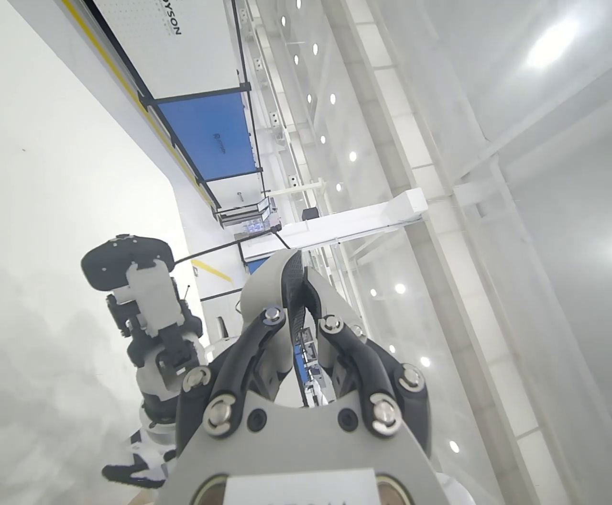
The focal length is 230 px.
(1) How far back is pixel x=193, y=234 relative to pixel x=276, y=426, as seen by the camera?
Options: 11.6 feet | 7.5 feet
Solution: 7.5 feet
